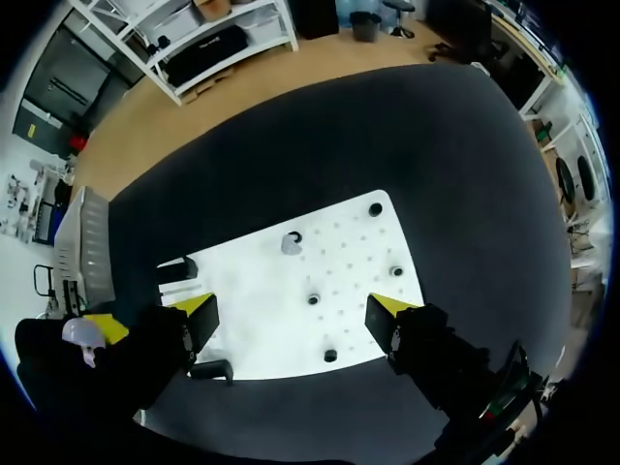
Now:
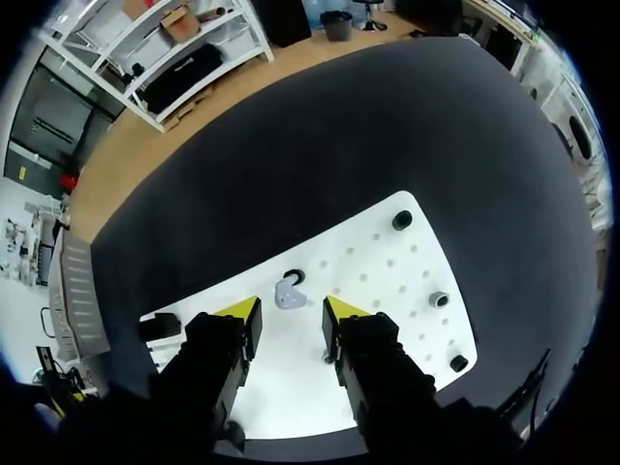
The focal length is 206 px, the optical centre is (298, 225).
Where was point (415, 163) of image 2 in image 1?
[395, 170]
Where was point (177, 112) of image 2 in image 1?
[196, 88]
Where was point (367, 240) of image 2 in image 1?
[349, 220]
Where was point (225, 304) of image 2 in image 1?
[239, 254]
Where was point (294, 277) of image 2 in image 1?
[295, 236]
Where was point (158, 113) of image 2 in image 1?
[177, 86]
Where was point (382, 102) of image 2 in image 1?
[381, 119]
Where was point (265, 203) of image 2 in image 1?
[280, 184]
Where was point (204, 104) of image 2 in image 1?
[224, 83]
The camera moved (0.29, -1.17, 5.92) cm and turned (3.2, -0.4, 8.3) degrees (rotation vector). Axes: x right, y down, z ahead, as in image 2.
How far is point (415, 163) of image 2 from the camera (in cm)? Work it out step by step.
In image 1: (395, 170)
Lens distortion: too large to triangulate
Depth by eye ≈ 14.0 cm
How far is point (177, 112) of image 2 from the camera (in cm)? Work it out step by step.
In image 1: (196, 88)
Lens distortion: too large to triangulate
Depth by eye ≈ 139.8 cm
